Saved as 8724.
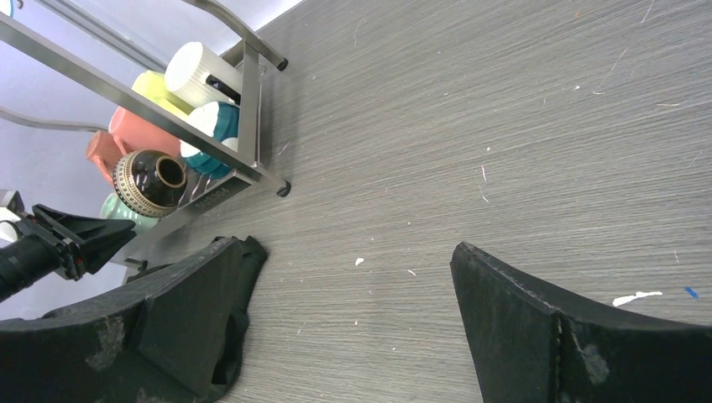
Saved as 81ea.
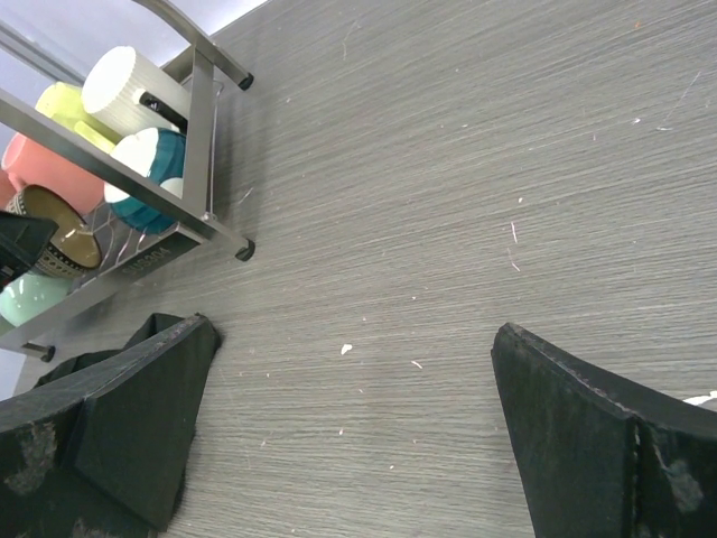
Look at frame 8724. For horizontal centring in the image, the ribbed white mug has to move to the right.
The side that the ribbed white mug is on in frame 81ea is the left.
